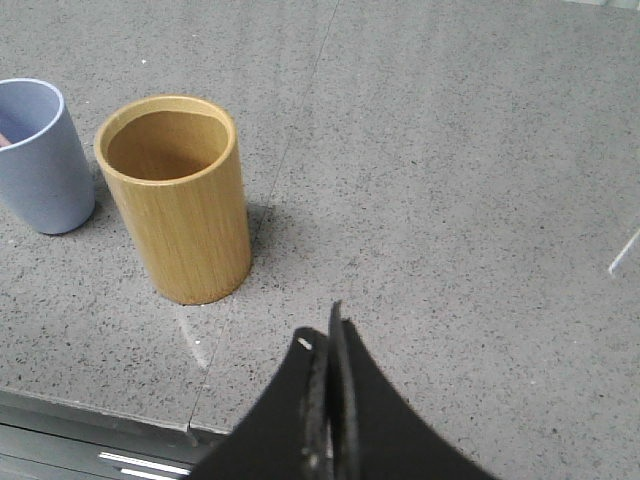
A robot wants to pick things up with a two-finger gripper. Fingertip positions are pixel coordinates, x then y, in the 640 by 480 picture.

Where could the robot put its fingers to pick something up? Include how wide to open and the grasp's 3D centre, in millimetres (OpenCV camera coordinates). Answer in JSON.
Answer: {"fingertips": [[103, 189], [245, 156]], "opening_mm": 90, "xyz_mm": [-89, -36, 315]}

